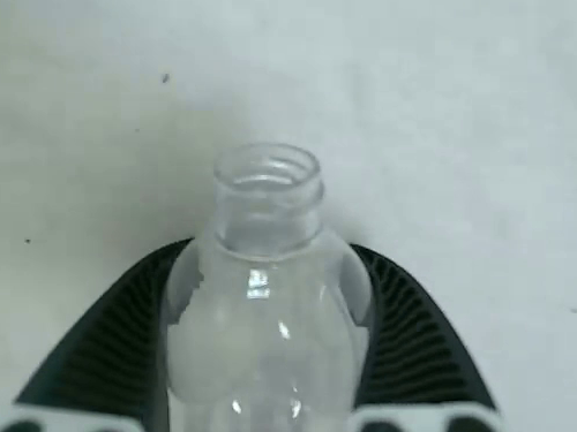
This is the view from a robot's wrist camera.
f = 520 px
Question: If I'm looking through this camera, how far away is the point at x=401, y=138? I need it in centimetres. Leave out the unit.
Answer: 12.2

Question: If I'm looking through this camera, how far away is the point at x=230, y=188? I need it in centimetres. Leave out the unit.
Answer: 12.1

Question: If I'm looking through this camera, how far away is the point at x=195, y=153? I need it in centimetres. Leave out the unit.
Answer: 12.2

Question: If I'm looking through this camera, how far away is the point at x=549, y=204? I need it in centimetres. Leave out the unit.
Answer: 13.1

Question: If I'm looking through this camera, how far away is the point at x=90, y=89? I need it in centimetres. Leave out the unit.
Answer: 11.4

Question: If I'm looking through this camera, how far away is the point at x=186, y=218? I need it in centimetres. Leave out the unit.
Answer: 13.0

